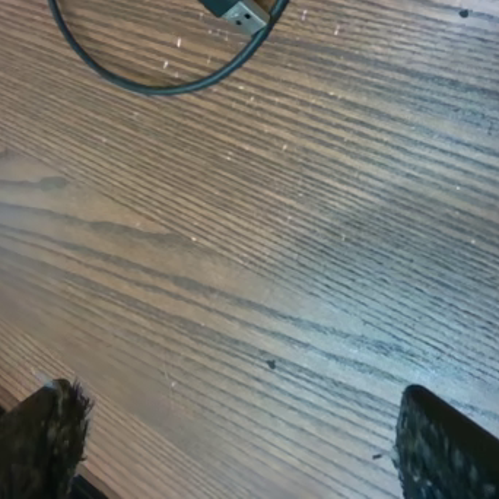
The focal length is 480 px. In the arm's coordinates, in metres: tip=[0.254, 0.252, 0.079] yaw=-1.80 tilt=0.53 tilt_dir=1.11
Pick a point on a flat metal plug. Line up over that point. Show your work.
Flat metal plug: at (248, 16)
Spot straight below the gripper: (372, 265)
Offset right in the picture: about -0.048 m
Offset up in the picture: about 0.084 m
Picture right, in the arm's axes = (cos(yaw), sin(yaw)) = (cos(-1.80), sin(-1.80)) = (-0.227, -0.974)
Picture up, in the arm's axes = (-sin(yaw), cos(yaw)) = (0.974, -0.227)
Move = offset right * picture right + offset up * picture up = -0.048 * (-0.227, -0.974) + 0.084 * (0.974, -0.227) = (0.093, 0.028) m
New position = tip + move = (0.254, 0.252) + (0.093, 0.028) = (0.347, 0.280) m
Distance to move = sqrt(0.093^2 + 0.028^2) = 0.097 m
Lined up to begin with (within 0.02 m)? 0.097 >= 0.02, so no
